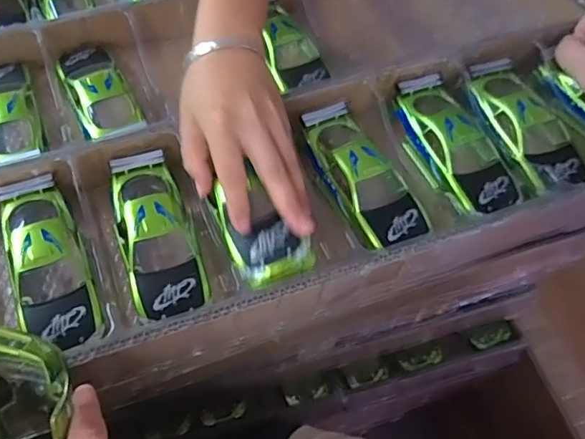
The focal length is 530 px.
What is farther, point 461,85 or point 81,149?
point 461,85

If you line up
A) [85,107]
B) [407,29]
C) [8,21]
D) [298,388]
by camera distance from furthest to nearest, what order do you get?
[298,388] → [407,29] → [8,21] → [85,107]

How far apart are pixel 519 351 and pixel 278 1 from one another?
1.696ft

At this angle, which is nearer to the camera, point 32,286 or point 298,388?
point 32,286

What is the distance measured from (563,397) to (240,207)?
1.897 ft

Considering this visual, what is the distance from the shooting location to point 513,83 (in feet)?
1.627

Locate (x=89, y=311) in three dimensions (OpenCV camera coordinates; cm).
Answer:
(-13.2, 6.0, 33.3)

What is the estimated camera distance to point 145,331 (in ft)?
1.028

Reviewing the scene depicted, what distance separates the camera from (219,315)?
324 millimetres

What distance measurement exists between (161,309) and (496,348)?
510 millimetres

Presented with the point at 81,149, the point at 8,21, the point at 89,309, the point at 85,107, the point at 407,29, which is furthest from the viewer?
the point at 407,29

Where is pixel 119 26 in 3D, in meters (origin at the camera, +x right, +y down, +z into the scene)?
(-0.154, -0.173, 0.454)

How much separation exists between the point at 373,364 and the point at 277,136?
0.415 meters

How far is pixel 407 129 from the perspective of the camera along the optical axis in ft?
1.493

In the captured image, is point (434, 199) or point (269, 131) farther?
point (434, 199)

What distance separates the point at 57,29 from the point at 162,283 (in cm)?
25.6

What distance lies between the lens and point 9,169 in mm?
356

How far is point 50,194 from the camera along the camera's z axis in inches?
14.46

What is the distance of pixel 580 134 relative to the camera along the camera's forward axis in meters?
0.500

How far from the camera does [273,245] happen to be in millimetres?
350

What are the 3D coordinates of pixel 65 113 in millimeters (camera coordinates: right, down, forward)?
(-199, -93, 440)

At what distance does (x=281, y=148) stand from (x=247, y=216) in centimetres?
5.1

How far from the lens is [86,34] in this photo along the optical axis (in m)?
0.450
